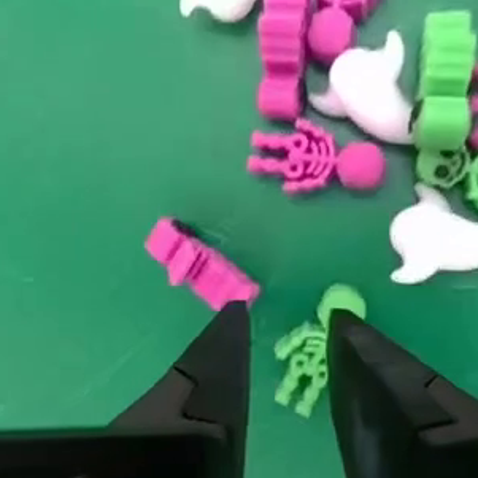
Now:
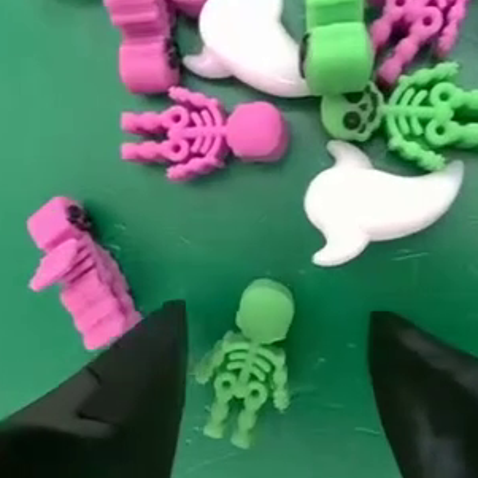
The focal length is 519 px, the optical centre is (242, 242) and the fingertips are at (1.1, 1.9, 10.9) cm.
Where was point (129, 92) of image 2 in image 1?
[259, 115]
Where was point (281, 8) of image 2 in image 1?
[400, 72]
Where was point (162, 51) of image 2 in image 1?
[295, 88]
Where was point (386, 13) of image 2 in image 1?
out of view
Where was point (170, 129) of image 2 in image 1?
[291, 151]
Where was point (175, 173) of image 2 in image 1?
[289, 188]
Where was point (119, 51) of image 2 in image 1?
[260, 83]
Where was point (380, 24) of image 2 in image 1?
out of view
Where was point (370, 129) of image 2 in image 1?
[455, 181]
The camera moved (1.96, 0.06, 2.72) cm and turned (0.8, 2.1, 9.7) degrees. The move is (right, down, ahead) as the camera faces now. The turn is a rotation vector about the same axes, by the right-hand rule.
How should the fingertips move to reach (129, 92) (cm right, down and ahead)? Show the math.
Same point in image 1: (259, 115)
Lens distortion: small
Corrected for the turn = (259, 115) rotated by (-0.8, -2.1, -9.7) degrees = (219, 123)
Disparity in x = 219 - 129 = 90 px
Pixels from centre = 219 - 242 = -23 px
Depth = (focal length · move right - pixels from centre · move ahead) / disparity = (519 · 1.96 - (-23) · 2.72) / 90 = (1017.24 - (-62.56)) / 90 = 1079.8 / 90 = 12.0 cm
Right of the camera = (x - centre x) · depth / focal length = (129 - 242) · 12.0 / 519 = -2.6 cm
Down from the camera = (y - centre y) · depth / focal length = (92 - 242) · 12.0 / 519 = -3.5 cm
From the fingertips = (right, down, depth) - fingertips = (-2.6, -3.5, 12.0) - (1.1, 1.9, 10.9) = (-3.7, -5.4, 1.1) cm
Would closing now pinch that exact spot? no
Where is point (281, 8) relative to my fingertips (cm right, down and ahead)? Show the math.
Same point in image 1: (400, 72)
Lens distortion: small
Corrected for the turn = (400, 72) rotated by (-0.8, -2.1, -9.7) degrees = (349, 59)
Disparity in x = 349 - 281 = 68 px
Pixels from centre = 349 - 242 = 107 px
Depth = (focal length · move right - pixels from centre · move ahead) / disparity = (519 · 1.96 - 107 · 2.72) / 68 = (1017.24 - 291.04) / 68 = 726.2 / 68 = 10.7 cm
Right of the camera = (x - centre x) · depth / focal length = (281 - 242) · 10.7 / 519 = 0.8 cm
Down from the camera = (y - centre y) · depth / focal length = (8 - 242) · 10.7 / 519 = -4.8 cm
From the fingertips = (right, down, depth) - fingertips = (0.8, -4.8, 10.7) - (1.1, 1.9, 10.9) = (-0.3, -6.7, -0.2) cm
Would closing now pinch that exact spot? no
